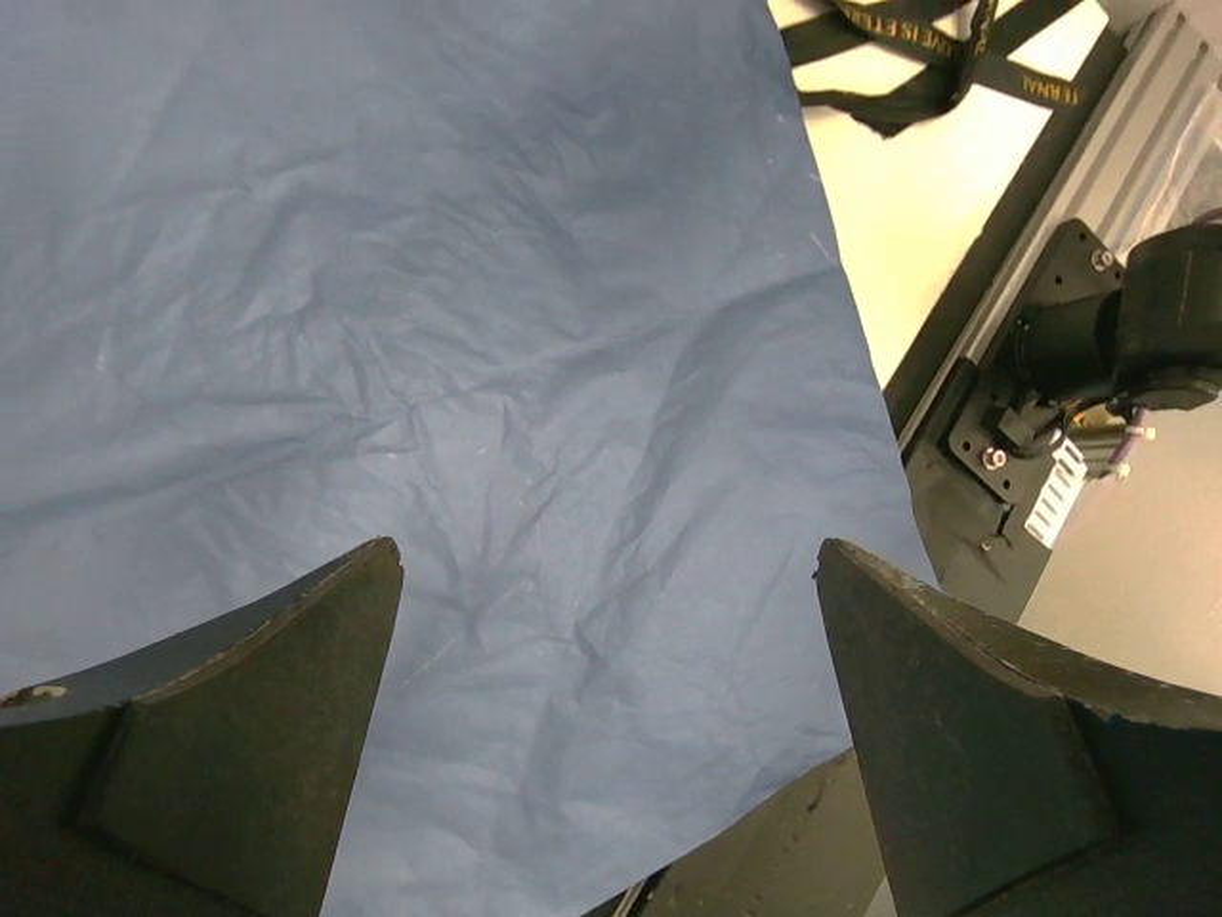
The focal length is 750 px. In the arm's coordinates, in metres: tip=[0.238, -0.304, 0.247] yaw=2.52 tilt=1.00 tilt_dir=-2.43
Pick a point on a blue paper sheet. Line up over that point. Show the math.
Blue paper sheet: pixel (464, 277)
Where the gripper would land: (445, 538)
Error right in the image: about 0.006 m
Error up in the image: about 0.129 m
Image right, in the arm's axes = (cos(yaw), sin(yaw)) = (cos(2.52), sin(2.52)) = (-0.813, 0.582)
Image up, in the arm's axes = (-sin(yaw), cos(yaw)) = (-0.582, -0.813)
Move = error right * image right + error up * image up = 0.006 * (-0.813, 0.582) + 0.129 * (-0.582, -0.813) = (-0.080, -0.101) m
Target = tip + move = (0.238, -0.304) + (-0.080, -0.101) = (0.158, -0.405) m
Length of the move = sqrt((-0.080)^2 + (-0.101)^2) = 0.129 m
Lined up to begin with (within 0.02 m)? 0.129 >= 0.02, so no
